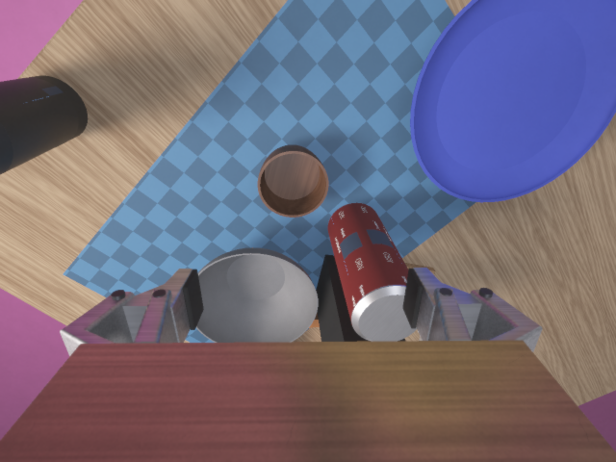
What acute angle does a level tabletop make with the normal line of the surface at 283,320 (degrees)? 35
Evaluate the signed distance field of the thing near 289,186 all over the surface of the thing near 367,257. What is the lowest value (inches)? 1
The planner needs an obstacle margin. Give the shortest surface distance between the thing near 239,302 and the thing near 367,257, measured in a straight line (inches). 1
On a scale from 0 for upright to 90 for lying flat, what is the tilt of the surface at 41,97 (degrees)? 0
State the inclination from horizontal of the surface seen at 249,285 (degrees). 0
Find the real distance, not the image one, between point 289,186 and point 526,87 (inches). 9
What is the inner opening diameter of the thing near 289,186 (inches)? 2
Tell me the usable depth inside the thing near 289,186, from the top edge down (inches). 1
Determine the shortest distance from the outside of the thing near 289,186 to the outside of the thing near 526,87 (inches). 3
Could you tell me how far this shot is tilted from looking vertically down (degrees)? 31
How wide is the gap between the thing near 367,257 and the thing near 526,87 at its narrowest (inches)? 2
